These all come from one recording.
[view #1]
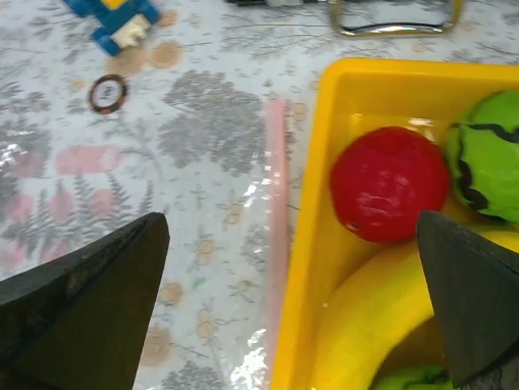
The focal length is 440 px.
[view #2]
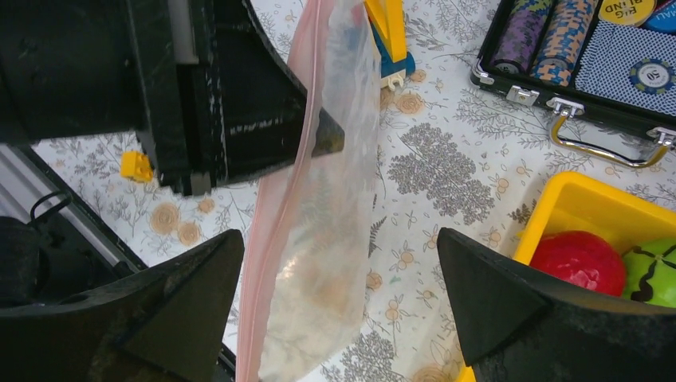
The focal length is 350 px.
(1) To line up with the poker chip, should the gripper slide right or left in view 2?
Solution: right
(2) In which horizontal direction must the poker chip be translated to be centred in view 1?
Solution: right
